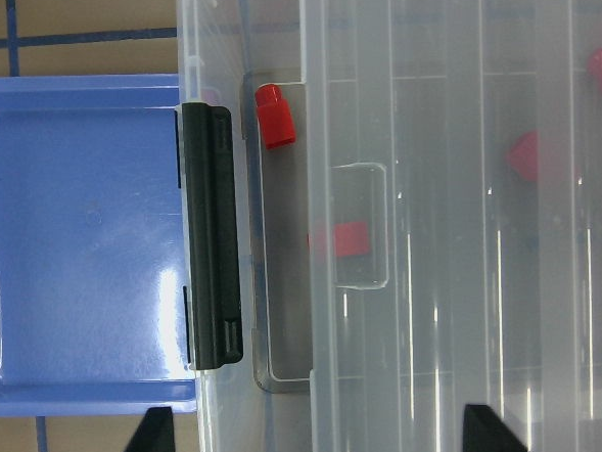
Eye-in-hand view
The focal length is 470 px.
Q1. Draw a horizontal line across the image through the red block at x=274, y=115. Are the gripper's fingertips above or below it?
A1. Below.

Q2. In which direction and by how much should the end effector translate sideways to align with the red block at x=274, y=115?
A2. Left: 2.2 centimeters.

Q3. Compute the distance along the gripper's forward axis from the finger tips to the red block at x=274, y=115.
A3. About 30.7 centimeters.

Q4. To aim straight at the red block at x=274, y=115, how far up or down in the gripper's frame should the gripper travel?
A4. Up: 14.5 centimeters.

